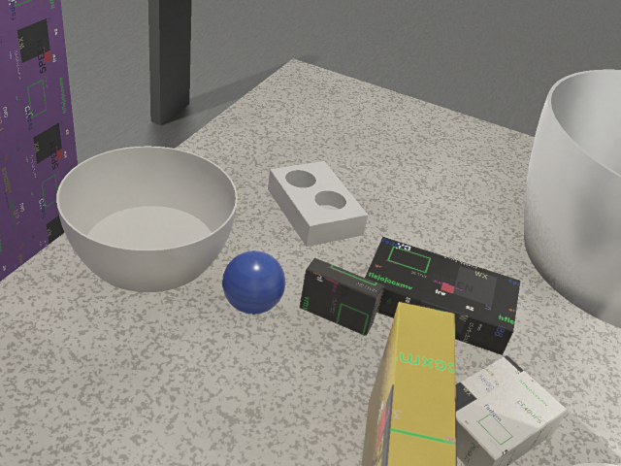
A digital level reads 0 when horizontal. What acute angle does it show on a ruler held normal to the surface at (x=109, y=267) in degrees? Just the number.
13
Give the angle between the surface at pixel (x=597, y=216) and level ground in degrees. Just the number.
84
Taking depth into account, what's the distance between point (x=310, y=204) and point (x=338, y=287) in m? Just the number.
0.109
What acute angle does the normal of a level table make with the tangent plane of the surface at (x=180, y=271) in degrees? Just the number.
16
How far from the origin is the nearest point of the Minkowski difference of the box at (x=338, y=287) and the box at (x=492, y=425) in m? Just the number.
0.073
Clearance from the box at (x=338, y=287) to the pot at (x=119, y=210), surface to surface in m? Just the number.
0.062
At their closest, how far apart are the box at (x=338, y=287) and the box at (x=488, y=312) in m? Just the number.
0.010
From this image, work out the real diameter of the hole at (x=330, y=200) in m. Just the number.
0.026
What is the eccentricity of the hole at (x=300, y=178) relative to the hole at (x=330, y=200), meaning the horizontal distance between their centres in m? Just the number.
0.036
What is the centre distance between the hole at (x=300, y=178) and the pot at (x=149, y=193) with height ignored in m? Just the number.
0.139
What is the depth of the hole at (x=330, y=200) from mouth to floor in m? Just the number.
0.015
